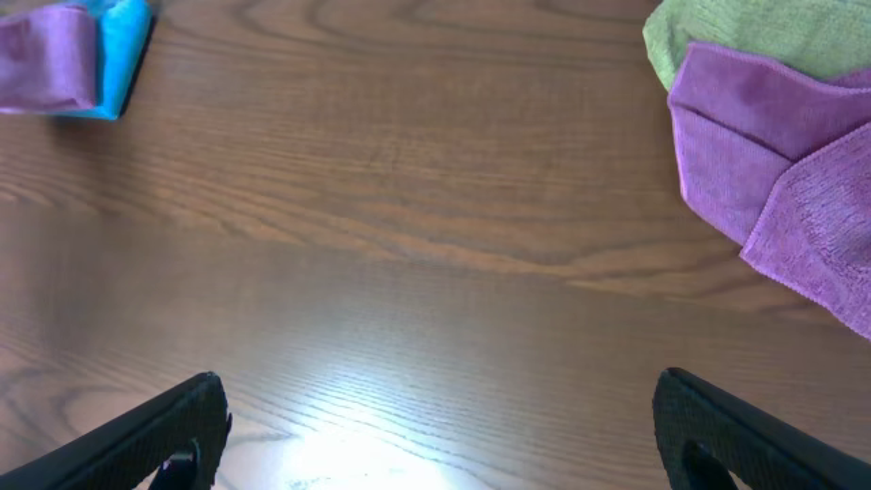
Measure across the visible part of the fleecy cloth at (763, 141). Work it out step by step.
True span ~ 12.6 cm
Edge pixels: (747, 236), (777, 63)
Apparent span = sqrt((777 - 747)**2 + (236 - 63)**2) = 176 px
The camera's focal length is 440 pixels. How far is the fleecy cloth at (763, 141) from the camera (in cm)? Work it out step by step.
Depth = focal length * true span / apparent span = 440 * 12.6 / 176 = 31.5 cm
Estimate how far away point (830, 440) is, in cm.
31.3
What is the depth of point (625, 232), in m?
0.364
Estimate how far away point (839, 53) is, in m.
0.298
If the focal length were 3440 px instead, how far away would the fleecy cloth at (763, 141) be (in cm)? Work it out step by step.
Depth = focal length * true span / apparent span = 3440 * 12.6 / 176 = 246.3 cm
